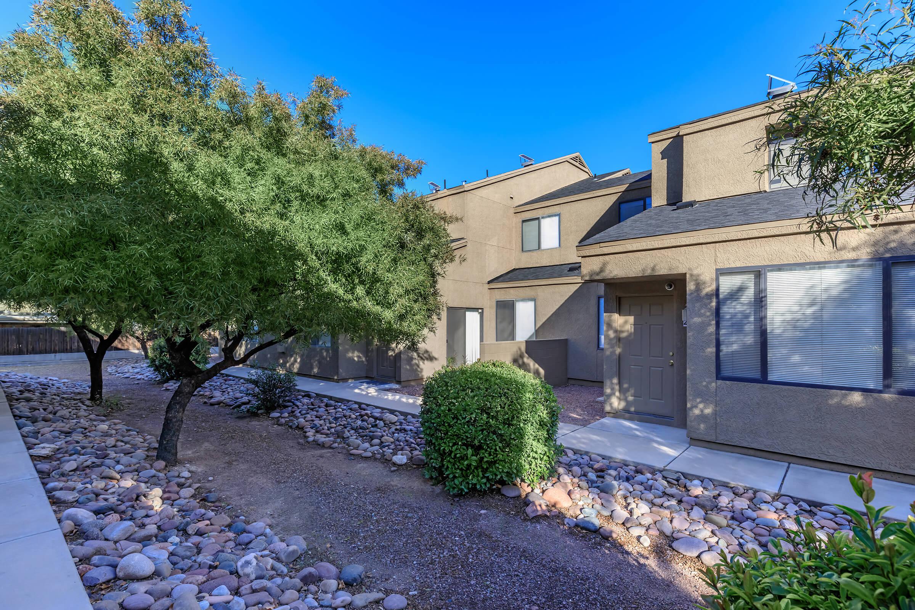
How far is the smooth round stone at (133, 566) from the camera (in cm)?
285.9
